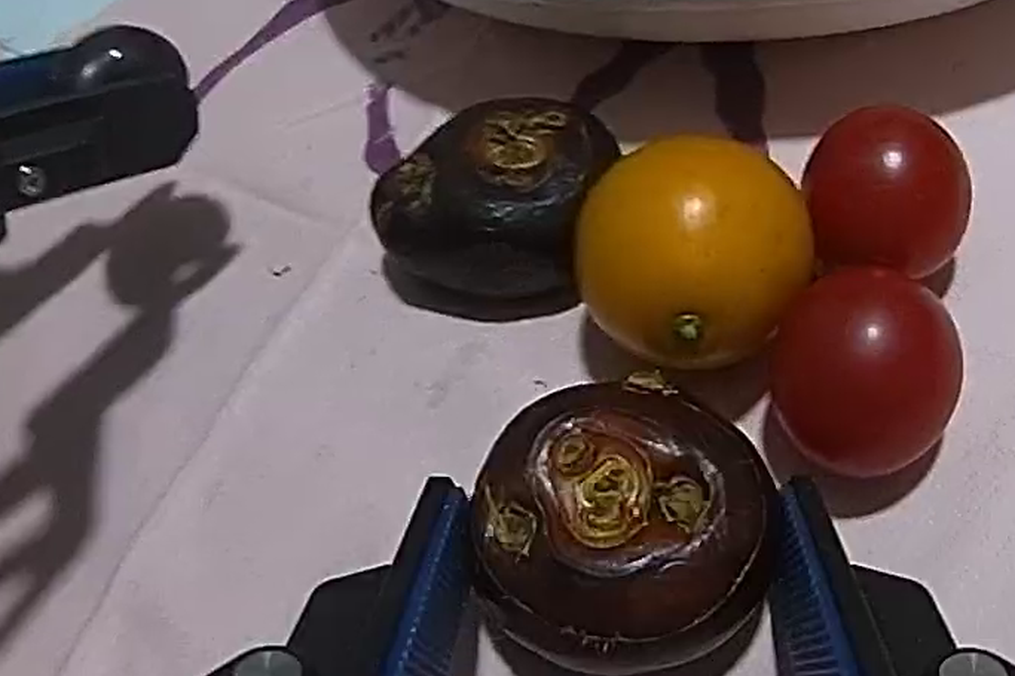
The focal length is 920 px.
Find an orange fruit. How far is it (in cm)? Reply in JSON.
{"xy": [694, 251], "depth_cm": 13.0}
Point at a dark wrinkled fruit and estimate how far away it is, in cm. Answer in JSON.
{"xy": [494, 196], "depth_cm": 15.7}
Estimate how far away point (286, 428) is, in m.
0.16
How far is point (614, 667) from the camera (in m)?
0.11
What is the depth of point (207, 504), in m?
0.15
